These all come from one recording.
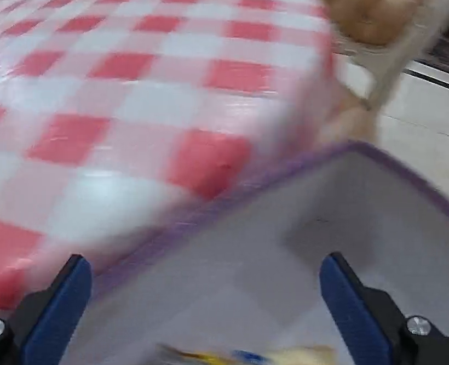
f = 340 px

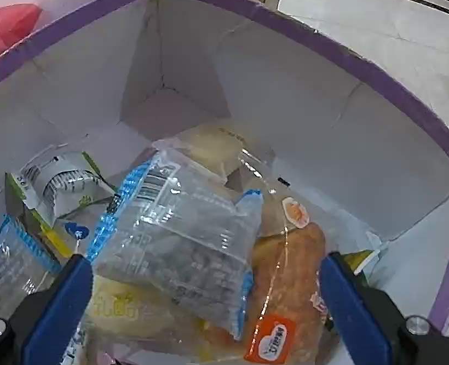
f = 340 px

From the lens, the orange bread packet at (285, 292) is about 16.6 cm away.
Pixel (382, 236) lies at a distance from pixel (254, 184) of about 11.1 cm.
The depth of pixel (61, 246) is 18.3 cm.
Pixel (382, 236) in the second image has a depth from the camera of 23.0 cm.
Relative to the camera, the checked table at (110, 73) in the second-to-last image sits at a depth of 29.8 cm.
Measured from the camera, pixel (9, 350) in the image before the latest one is 6.3 cm away.
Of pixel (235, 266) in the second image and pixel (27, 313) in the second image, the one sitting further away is pixel (235, 266) in the second image.
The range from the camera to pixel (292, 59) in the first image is 32.6 cm.
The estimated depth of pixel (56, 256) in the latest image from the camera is 18.6 cm.
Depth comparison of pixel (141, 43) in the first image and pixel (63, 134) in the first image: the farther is pixel (141, 43) in the first image.
